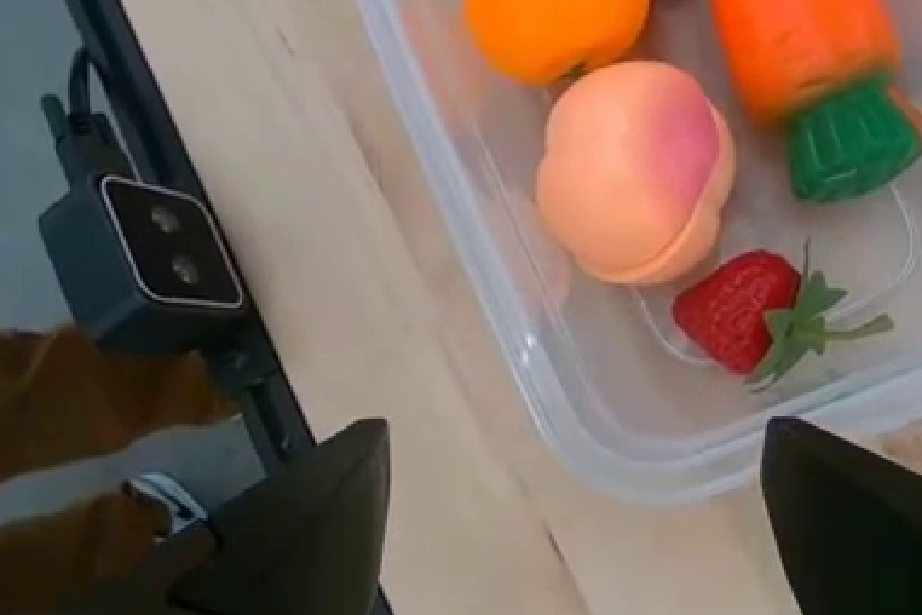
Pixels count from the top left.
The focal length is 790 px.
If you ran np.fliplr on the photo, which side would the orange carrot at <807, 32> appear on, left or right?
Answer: left
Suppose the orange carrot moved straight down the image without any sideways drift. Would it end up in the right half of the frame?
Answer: yes
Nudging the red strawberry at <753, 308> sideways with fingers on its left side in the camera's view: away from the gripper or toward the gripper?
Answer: away from the gripper
